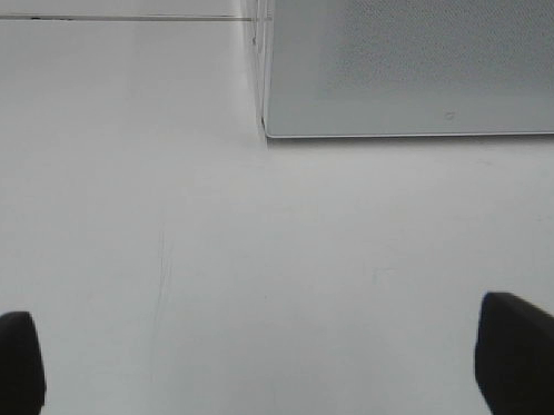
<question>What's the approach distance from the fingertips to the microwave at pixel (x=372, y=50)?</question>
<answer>37.8cm from the fingertips.</answer>
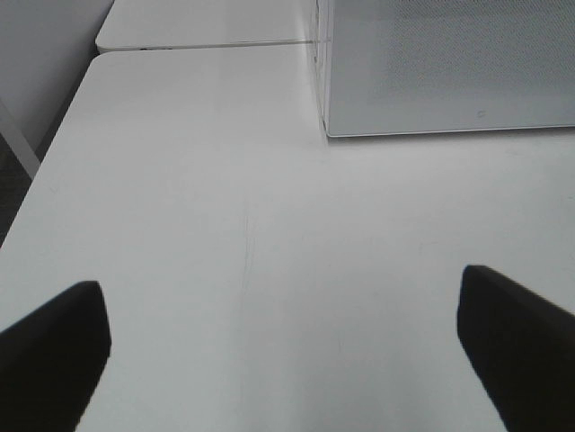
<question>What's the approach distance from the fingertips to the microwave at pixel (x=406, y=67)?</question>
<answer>37.3cm from the fingertips.</answer>
